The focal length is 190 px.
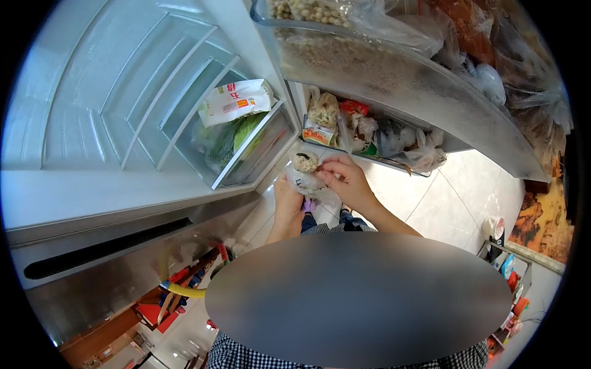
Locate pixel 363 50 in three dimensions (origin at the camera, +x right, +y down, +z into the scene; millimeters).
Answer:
(43, -75, 87)

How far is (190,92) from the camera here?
776 mm

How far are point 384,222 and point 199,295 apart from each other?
78.0cm

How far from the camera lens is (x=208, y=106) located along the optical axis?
22.65 inches

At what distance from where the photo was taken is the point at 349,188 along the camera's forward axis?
0.31m

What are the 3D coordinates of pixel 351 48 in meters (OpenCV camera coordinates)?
(0.037, -0.077, 0.089)

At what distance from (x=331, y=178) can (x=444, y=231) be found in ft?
5.51

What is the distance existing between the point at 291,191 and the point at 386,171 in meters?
1.12

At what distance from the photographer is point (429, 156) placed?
371 millimetres

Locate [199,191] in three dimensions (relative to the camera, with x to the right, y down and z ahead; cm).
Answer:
(-35.8, 5.6, 69.4)

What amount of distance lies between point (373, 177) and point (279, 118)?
2.643ft

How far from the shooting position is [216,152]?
0.81 meters

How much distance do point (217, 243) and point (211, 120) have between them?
1.06 meters

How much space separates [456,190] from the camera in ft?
3.92

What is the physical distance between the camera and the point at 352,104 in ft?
1.56

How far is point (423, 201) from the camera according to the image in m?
1.23

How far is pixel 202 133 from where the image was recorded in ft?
2.82
